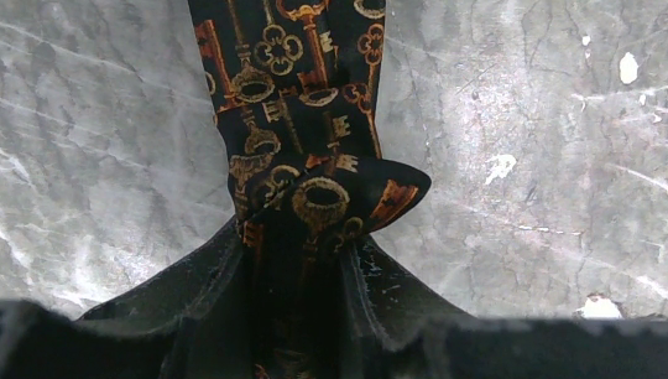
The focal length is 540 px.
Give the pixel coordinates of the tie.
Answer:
[282, 0]

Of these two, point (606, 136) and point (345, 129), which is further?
point (606, 136)

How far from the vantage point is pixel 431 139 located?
0.150 meters

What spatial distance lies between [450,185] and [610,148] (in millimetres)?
47

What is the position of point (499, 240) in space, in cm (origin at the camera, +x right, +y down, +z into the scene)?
(5.0, 1.5, 16.4)

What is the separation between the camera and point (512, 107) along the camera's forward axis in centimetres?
14.8

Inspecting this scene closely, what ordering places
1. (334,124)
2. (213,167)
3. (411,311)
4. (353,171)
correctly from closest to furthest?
(411,311) → (353,171) → (334,124) → (213,167)

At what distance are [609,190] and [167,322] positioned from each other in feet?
0.457

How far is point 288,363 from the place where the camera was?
120 mm

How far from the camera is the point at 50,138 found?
0.142 m

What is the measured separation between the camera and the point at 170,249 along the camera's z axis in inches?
6.18

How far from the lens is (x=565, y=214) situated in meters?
0.163

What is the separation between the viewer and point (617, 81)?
14.8cm

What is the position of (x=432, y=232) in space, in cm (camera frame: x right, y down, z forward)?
(2.9, 1.3, 16.1)

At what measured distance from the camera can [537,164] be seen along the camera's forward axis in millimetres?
155

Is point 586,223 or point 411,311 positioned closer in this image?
point 411,311

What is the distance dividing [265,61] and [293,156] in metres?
0.027

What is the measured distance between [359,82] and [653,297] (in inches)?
4.84
